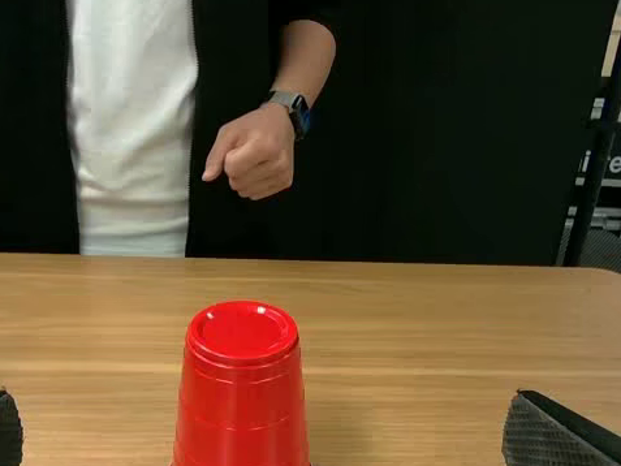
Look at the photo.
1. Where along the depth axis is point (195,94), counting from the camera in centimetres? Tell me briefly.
I'd estimate 60.4 cm.
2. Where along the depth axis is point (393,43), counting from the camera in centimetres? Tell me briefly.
I'd estimate 85.1 cm.
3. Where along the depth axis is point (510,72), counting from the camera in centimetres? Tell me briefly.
I'd estimate 89.8 cm.
